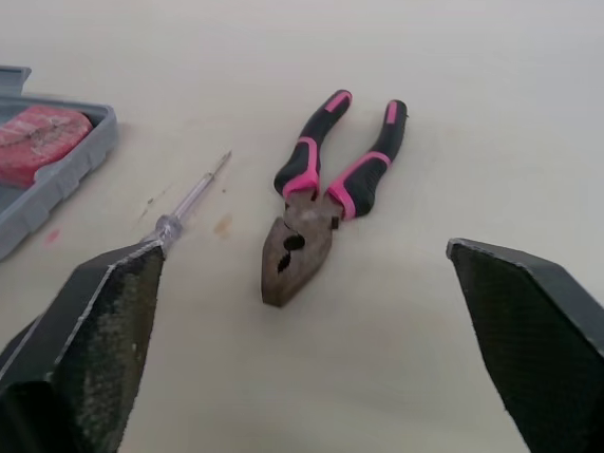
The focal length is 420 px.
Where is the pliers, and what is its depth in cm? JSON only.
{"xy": [298, 244], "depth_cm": 17.5}
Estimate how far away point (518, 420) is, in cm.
7.3
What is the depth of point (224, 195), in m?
0.207
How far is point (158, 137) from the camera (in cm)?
24.9
